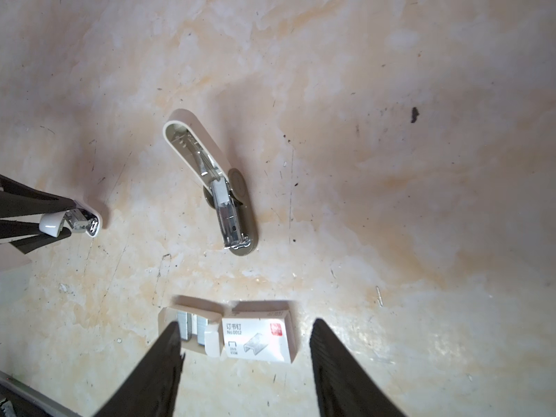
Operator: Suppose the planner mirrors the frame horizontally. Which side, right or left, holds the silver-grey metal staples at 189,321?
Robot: Right
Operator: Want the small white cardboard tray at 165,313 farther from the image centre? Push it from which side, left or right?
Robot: Right
